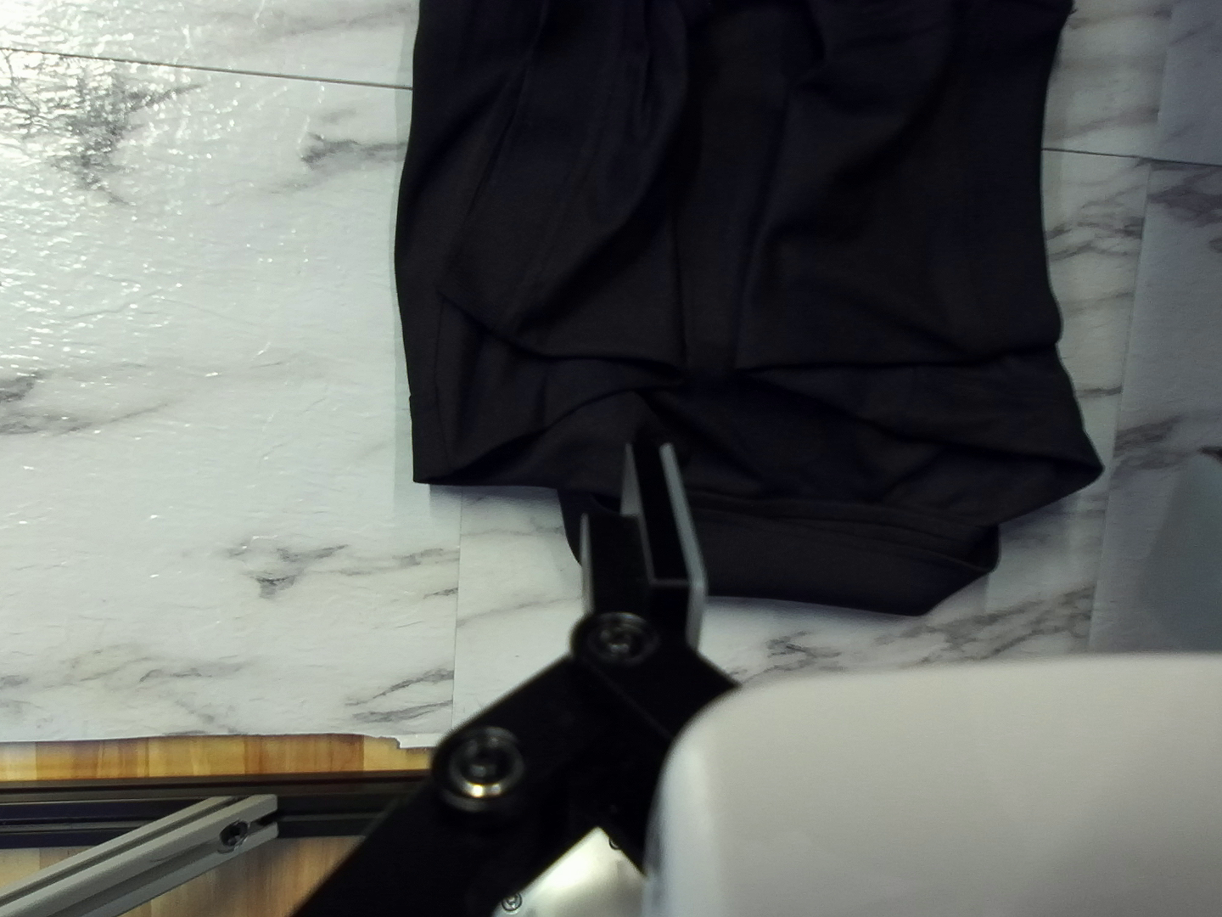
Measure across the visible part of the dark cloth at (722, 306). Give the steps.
Actual size ~ 27.8 cm
Endpoints: (400, 306), (1056, 306)
Size in the image = 1056 - 400 = 656 px
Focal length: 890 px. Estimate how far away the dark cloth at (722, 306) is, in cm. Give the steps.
Distance from the camera = focal length * actual size / size in the image = 890 * 27.8 / 656 = 37.7 cm
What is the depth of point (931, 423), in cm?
37.6
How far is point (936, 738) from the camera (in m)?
0.073
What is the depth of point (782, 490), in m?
0.388
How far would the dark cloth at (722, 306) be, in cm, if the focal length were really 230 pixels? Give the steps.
Distance from the camera = focal length * actual size / size in the image = 230 * 27.8 / 656 = 9.7 cm
